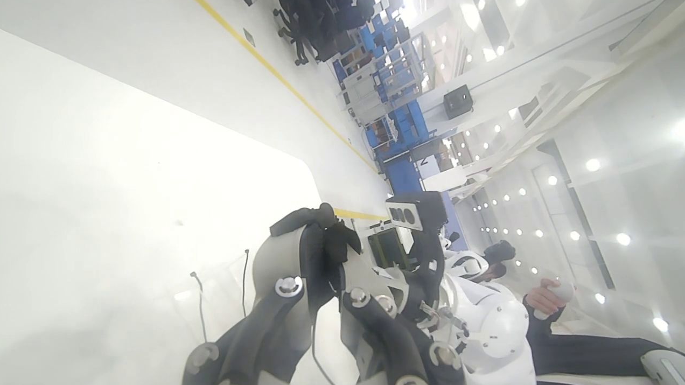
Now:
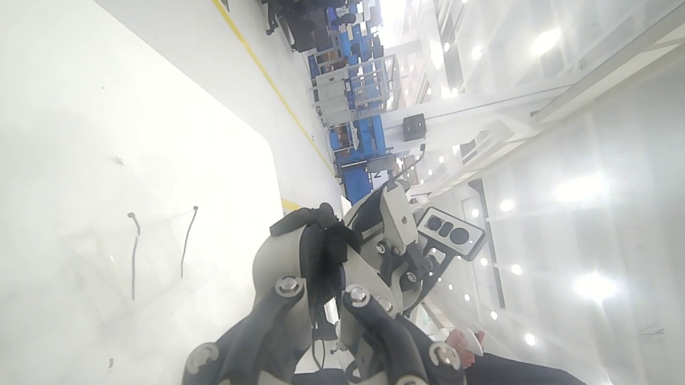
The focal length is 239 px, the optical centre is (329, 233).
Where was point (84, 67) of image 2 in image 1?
[141, 149]
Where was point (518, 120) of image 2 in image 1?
[593, 59]
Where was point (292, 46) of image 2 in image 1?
[316, 58]
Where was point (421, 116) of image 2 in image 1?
[464, 87]
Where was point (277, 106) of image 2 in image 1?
[310, 119]
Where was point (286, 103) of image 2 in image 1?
[319, 114]
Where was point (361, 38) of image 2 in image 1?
[383, 27]
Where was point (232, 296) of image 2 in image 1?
hidden
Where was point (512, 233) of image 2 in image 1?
[610, 197]
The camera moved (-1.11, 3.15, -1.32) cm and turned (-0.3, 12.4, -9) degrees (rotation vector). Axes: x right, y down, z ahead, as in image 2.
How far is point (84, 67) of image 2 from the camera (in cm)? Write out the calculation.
Match in image 1: (141, 149)
Lens distortion: small
Without the rotation = (141, 149) rotated by (0.3, -12.4, 9) degrees = (59, 89)
Shift in x = 59 − 84 = -25 px
Pixels from centre = 59 − 329 = -270 px
Depth = (focal length × move right − pixels from centre × move ahead) ÷ shift = (239 × (-1.11) − (-270) × (-1.32)) ÷ (-25) = (-265.29 − 356.4) ÷ (-25) = -621.69 ÷ (-25) = 24.9 cm
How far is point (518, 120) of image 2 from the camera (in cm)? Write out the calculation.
Match in image 1: (593, 59)
Lens distortion: small
Without the rotation = (593, 59) rotated by (0.3, -12.4, 9) degrees = (518, 121)
Shift in y = 121 − 120 = 1 px, too small to triangulate
Depth by eye ≈ 454.8 cm
